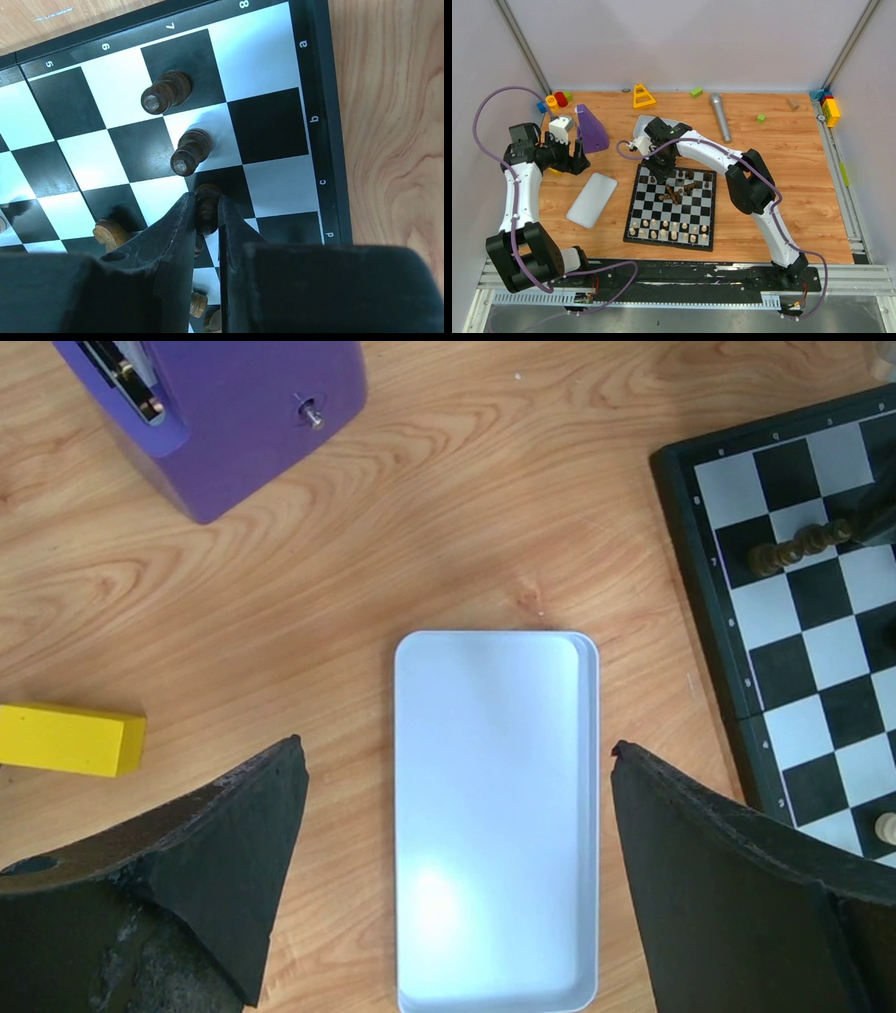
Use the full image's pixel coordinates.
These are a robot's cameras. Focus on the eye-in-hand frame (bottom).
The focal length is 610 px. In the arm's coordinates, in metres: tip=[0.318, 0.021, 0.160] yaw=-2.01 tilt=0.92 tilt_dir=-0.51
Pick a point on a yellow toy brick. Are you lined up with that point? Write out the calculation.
Yellow toy brick: pixel (67, 739)
Spot straight below the gripper: (427, 724)
Gap right in the image ≈ -0.154 m
Gap up in the image ≈ -0.007 m
Image right, in the arm's axes = (cos(yaw), sin(yaw)) = (cos(-2.01), sin(-2.01)) = (-0.425, -0.905)
Image up, in the arm's axes = (-sin(yaw), cos(yaw)) = (0.905, -0.425)
Move = gap right × image right + gap up × image up = -0.154 × (-0.425, -0.905) + (-0.007) × (0.905, -0.425) = (0.059, 0.142) m
Goal = tip + move = (0.318, 0.021) + (0.059, 0.142) = (0.377, 0.163) m
Distance to move = √(0.059² + 0.142²) = 0.154 m
Lined up (within 0.02 m)? 0.154 ≥ 0.02, so no
